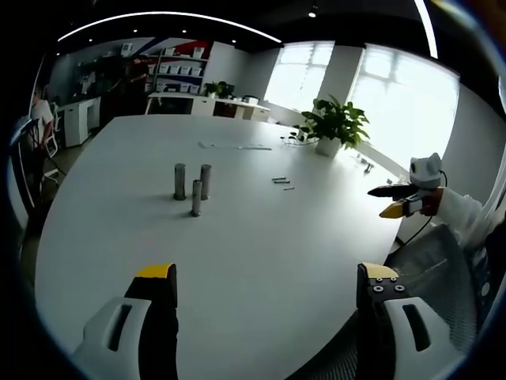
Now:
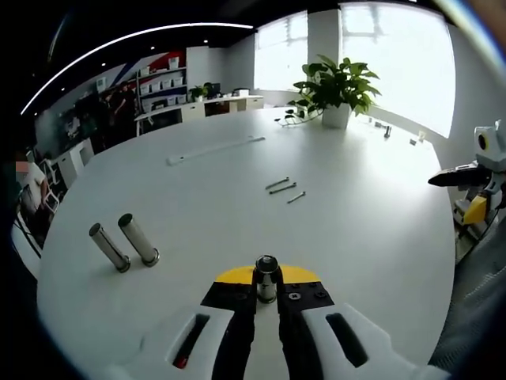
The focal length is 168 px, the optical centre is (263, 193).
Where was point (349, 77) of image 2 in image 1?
[347, 118]
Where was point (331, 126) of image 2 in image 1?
[322, 153]
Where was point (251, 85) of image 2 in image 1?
[261, 96]
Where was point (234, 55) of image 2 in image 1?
[255, 63]
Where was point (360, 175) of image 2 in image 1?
[332, 189]
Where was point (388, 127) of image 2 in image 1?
[370, 165]
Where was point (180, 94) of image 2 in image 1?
[194, 84]
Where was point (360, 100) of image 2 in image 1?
[350, 138]
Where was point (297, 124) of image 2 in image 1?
[296, 145]
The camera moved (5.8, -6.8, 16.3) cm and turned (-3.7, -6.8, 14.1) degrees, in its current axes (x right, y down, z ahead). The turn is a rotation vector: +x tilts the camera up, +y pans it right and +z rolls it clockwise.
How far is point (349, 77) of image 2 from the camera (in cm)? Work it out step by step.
Match in image 1: (347, 118)
Lens distortion: too large to triangulate
Depth ≈ 54.9 cm
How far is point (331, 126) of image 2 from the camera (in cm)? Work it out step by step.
Match in image 1: (322, 153)
Lens distortion: too large to triangulate
Depth ≈ 68.9 cm
